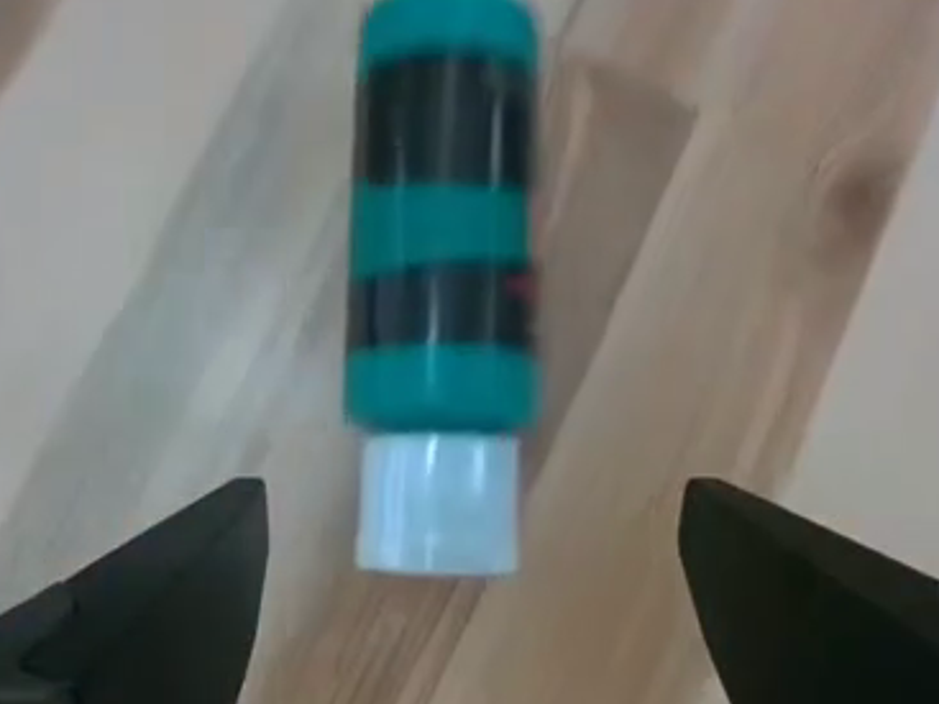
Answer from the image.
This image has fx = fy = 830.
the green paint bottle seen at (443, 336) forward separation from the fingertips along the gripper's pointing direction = 1.0 in
